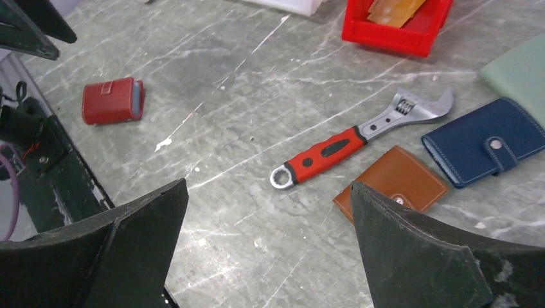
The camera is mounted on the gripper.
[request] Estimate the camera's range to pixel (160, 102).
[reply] Around 19.2in
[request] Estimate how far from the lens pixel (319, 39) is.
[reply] Around 17.6in
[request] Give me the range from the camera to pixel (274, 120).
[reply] Around 16.3in
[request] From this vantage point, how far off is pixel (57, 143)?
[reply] Around 20.0in
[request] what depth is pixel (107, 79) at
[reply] Around 21.6in
